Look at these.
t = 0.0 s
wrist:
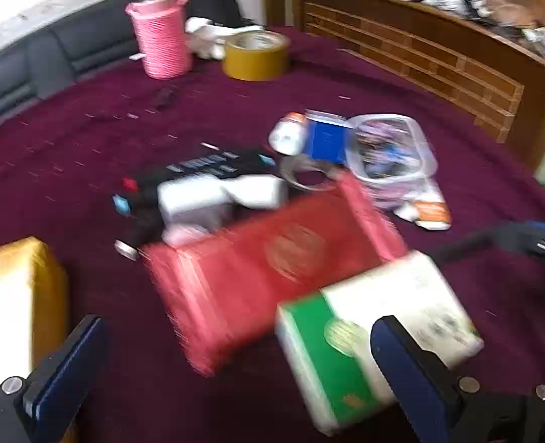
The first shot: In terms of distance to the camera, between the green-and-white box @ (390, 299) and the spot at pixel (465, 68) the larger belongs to the spot at pixel (465, 68).
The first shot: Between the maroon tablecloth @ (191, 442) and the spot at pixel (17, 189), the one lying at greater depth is the spot at pixel (17, 189).
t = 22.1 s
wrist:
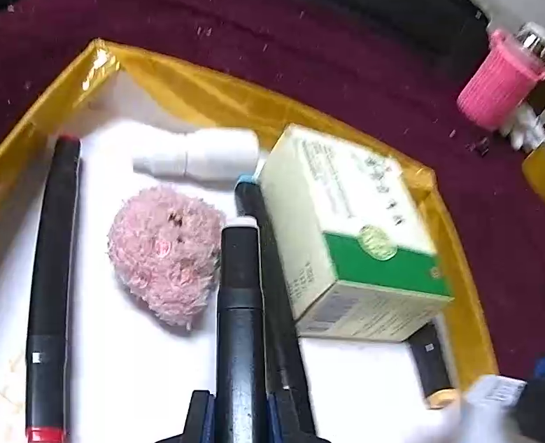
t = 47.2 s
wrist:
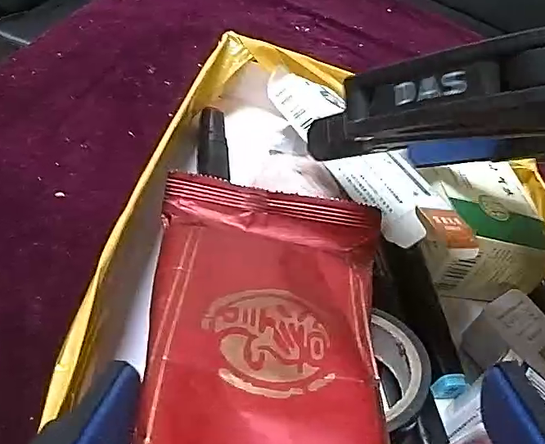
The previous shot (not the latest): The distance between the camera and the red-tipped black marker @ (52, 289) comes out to 13.6 cm.
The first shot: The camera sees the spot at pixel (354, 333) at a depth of 15.6 cm.
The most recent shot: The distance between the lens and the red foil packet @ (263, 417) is 10.7 cm.
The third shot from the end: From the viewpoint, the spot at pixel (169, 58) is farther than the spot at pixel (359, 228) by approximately 21.3 cm.
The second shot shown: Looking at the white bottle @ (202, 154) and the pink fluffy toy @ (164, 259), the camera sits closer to the pink fluffy toy.
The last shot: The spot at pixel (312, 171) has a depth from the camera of 22.5 cm.
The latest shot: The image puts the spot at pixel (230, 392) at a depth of 11.0 cm.
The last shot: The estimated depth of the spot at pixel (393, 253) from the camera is 21.0 cm.
